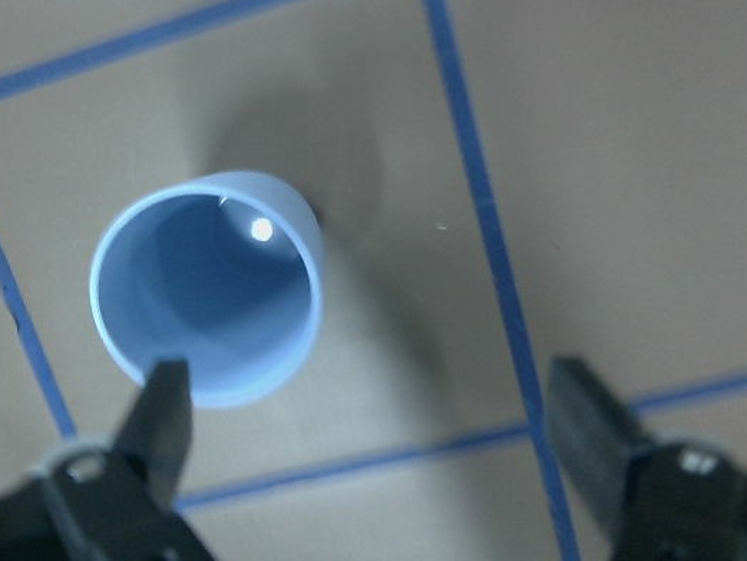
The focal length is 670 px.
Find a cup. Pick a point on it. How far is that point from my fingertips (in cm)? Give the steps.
Where the fingertips would meet: at (368, 377), depth ≈ 15.9 cm
Cup: at (208, 267), depth ≈ 31.0 cm
Ahead = object depth − fingertip depth = 31.0 − 15.9 = 15.1 cm
Right of the fingertips ≈ -6.3 cm
Down from the fingertips ≈ -1.4 cm
Straight-line distance = √(ahead² + right² + down²) = √(15.1² + (-6.3)² + (-1.4)²) = 16.4 cm
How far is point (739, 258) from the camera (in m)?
0.305
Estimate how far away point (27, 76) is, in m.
0.313
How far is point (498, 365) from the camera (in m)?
0.327
